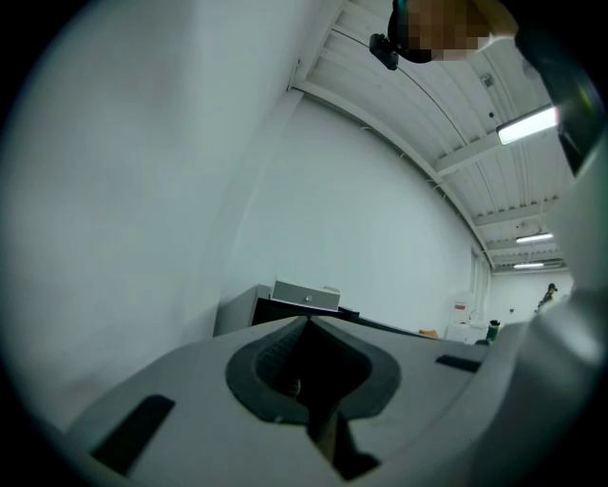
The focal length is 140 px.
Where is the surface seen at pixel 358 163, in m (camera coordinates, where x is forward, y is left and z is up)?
(1.113, -0.473, 0.702)

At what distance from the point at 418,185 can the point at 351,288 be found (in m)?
1.572

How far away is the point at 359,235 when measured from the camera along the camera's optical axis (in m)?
1.008

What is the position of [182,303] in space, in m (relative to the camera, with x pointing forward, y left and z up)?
(0.492, 0.534, -0.266)

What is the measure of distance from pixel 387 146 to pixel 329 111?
29.52 inches

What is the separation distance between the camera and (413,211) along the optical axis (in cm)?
129.8

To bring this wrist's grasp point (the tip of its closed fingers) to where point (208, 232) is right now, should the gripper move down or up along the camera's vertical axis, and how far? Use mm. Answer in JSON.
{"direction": "up", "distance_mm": 107}

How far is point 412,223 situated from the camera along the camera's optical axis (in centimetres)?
126.6

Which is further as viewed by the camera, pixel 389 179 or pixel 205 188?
pixel 389 179

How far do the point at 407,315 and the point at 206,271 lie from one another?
1611 mm

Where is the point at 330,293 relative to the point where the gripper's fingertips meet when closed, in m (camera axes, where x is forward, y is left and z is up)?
(0.389, -0.085, -0.128)

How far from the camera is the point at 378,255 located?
3.445ft

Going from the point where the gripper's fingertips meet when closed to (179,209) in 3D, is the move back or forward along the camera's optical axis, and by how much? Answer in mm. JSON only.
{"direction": "forward", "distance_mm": 257}

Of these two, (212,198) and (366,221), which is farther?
(366,221)

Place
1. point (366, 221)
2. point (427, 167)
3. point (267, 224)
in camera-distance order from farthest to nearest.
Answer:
1. point (427, 167)
2. point (366, 221)
3. point (267, 224)

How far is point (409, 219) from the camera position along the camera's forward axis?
1256 millimetres

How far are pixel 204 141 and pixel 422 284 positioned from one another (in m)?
1.935

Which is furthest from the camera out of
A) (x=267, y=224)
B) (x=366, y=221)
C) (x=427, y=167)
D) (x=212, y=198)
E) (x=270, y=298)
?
(x=427, y=167)

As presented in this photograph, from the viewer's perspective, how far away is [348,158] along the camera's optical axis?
108.1cm

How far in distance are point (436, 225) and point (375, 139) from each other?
51.60 inches

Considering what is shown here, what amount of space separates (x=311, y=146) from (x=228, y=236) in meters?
0.885

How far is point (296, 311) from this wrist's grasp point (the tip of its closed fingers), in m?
0.386

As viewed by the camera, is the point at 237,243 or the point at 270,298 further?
the point at 237,243

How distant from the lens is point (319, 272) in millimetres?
866

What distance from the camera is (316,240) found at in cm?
88.7

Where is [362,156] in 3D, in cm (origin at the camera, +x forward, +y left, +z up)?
(114.5, -53.2, 79.8)

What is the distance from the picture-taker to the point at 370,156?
118.2cm
